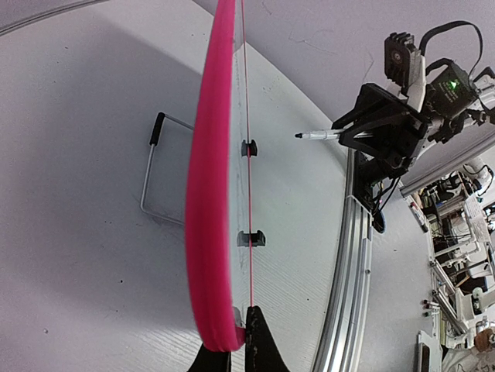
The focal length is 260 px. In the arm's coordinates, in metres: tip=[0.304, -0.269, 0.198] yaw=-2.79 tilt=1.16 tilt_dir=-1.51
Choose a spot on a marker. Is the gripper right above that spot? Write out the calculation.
Marker: at (326, 135)
Spot straight below the gripper: (136, 327)
Gap right in the picture ≈ 0.101 m
Gap up in the picture ≈ 0.163 m
Picture right, in the arm's axes = (cos(yaw), sin(yaw)) = (cos(-2.79), sin(-2.79)) = (-0.939, -0.344)
Picture up, in the arm's axes = (-sin(yaw), cos(yaw)) = (0.344, -0.939)
Move = gap right · picture right + gap up · picture up = 0.101 · (-0.939, -0.344) + 0.163 · (0.344, -0.939) = (-0.039, -0.188) m
Target = tip + move = (0.304, -0.269) + (-0.039, -0.188) = (0.265, -0.457) m
Length of the move = √((-0.039)² + (-0.188)²) = 0.192 m
Lined up (within 0.02 m)? 0.192 ≥ 0.02, so no
